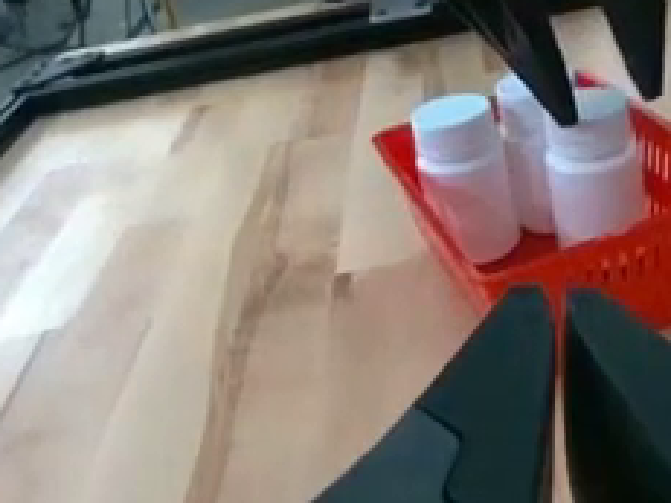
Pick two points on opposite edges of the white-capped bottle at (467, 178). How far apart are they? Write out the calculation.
Actual span ≈ 3.7 cm
Opposite edges: (426, 188), (508, 169)
Apparent span = sqrt((508 - 426)^2 + (188 - 169)^2) = 84 px
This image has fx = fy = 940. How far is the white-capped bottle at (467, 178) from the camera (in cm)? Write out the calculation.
Distance from the camera = focal length * actual span / apparent span = 940 * 3.7 / 84 = 41.4 cm
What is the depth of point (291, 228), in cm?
50.3
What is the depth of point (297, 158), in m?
0.578
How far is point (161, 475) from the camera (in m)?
0.340
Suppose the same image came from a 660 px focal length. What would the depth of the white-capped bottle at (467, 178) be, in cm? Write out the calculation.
Distance from the camera = focal length * actual span / apparent span = 660 * 3.7 / 84 = 29.1 cm
